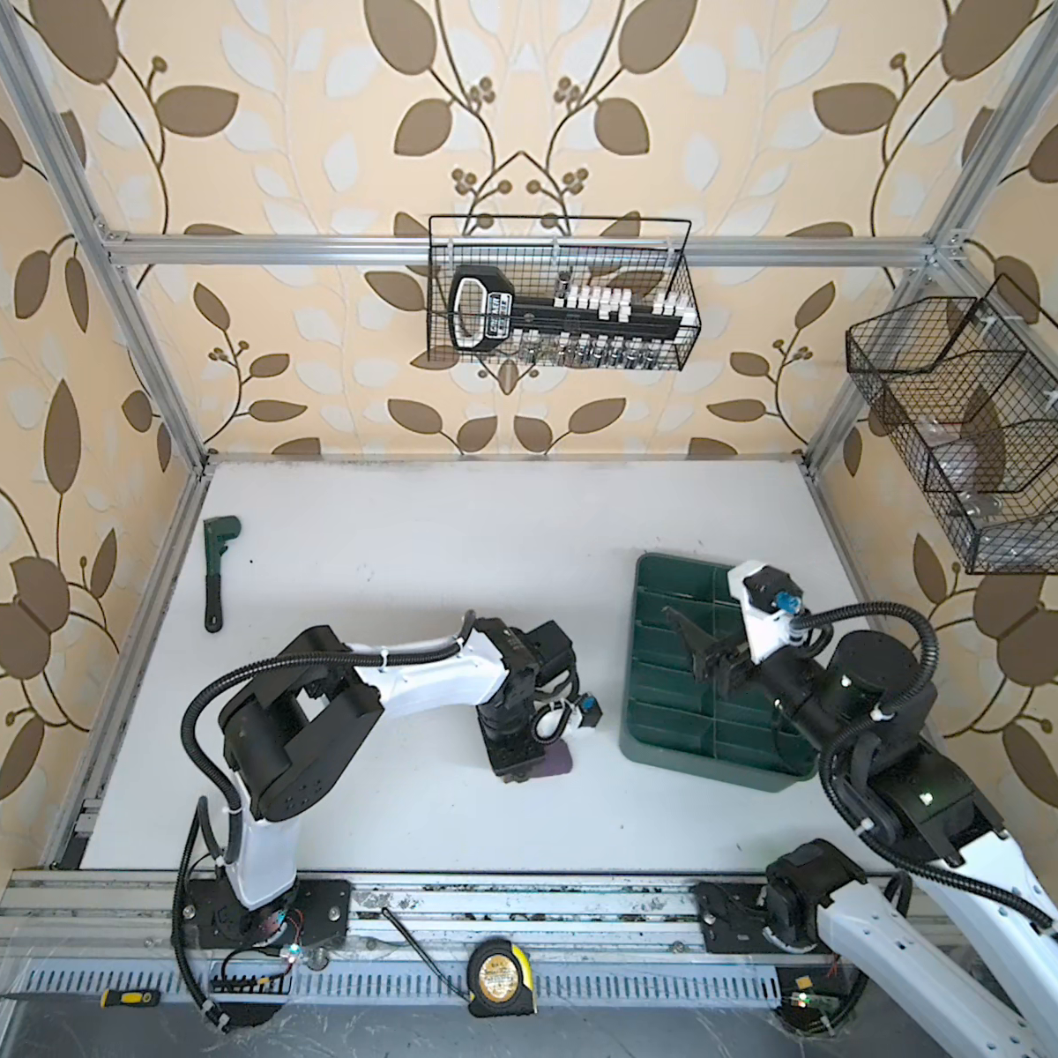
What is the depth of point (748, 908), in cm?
73.7
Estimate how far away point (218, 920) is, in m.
0.74
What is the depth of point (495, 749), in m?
0.77
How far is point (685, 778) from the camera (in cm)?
85.1
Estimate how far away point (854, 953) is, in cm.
60.1
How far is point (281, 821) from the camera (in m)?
0.50
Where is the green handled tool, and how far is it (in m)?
(212, 575), 1.053 m
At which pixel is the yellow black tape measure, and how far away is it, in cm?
(500, 975), 68.6 cm
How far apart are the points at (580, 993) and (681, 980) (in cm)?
11.4
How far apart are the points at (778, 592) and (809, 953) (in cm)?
46.8
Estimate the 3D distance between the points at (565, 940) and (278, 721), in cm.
47.3
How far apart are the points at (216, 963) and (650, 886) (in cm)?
50.6
